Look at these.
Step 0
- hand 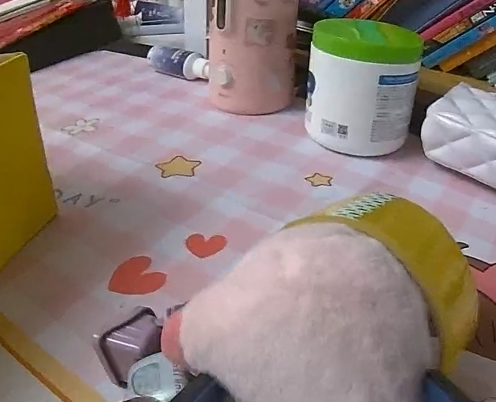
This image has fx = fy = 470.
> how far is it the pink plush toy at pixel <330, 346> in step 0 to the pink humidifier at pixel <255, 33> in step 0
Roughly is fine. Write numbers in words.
Thirty-five centimetres
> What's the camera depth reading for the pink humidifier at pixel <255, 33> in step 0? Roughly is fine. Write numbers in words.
Forty-two centimetres
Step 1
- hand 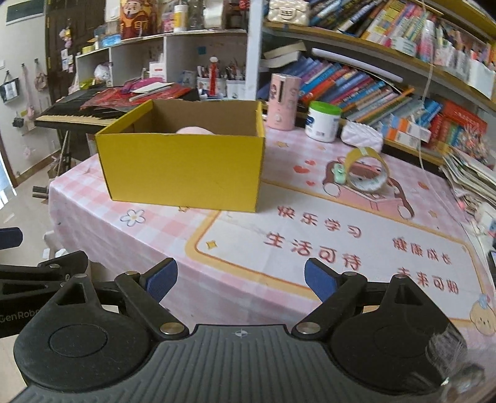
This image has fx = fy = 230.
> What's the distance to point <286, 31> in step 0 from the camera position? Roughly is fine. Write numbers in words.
Forty-three centimetres
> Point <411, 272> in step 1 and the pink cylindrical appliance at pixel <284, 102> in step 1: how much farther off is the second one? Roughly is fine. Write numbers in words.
Thirty-four centimetres
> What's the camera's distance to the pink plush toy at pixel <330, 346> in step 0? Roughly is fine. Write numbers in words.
Twelve centimetres
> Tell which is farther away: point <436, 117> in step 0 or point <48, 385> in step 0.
Point <436, 117> in step 0
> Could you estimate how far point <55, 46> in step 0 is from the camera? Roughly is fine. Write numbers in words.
Sixty-four centimetres
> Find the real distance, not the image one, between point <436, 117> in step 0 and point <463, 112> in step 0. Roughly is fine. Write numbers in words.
Two centimetres
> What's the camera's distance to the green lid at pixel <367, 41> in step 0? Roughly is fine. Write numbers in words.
Thirty-five centimetres
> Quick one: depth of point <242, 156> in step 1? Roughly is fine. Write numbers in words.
Twenty-nine centimetres
